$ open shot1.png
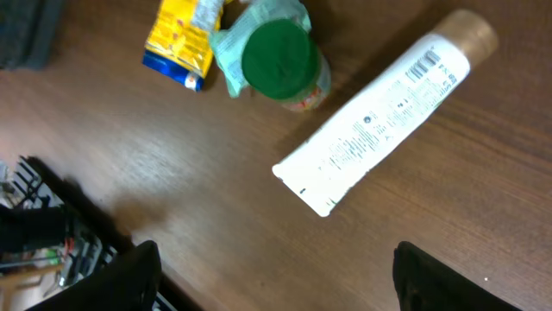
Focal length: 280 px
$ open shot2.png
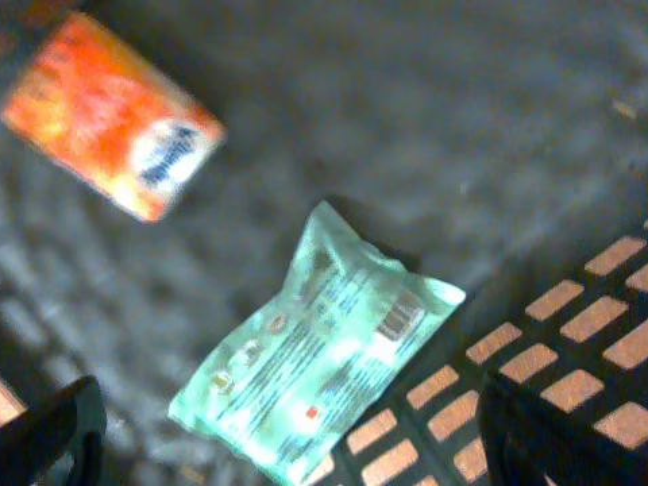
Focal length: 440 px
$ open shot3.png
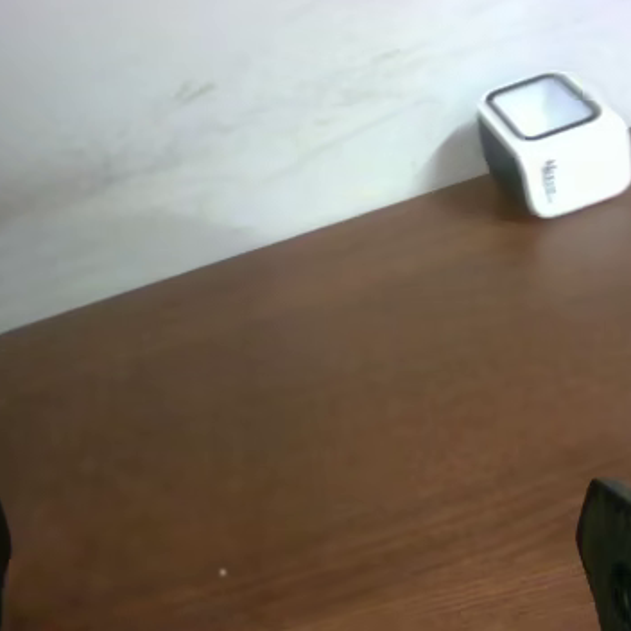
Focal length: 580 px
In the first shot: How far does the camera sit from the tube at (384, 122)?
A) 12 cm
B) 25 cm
B
